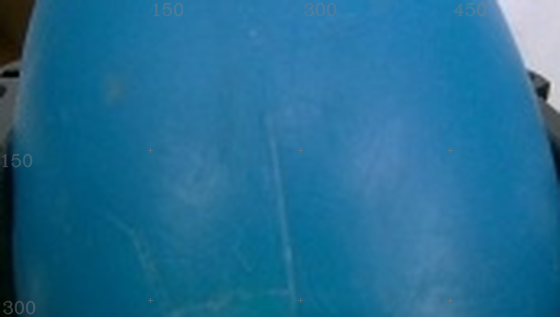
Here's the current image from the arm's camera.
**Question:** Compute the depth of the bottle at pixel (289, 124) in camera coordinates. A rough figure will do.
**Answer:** Somewhere near 0.07 m.

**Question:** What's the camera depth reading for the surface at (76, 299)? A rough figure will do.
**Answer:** Roughly 0.07 m.

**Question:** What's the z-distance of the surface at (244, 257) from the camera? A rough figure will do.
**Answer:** Approximately 0.07 m.

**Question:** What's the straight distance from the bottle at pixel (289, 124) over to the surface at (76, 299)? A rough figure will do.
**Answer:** About 0.03 m, straight-line.

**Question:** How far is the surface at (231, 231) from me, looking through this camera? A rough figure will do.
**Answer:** About 0.07 m.

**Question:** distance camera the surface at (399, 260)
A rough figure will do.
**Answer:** 0.07 m, roughly.

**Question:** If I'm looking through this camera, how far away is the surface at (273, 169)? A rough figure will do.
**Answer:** Depth: 0.07 m.

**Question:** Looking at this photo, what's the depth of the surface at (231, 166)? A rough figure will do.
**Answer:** That's 0.07 m.

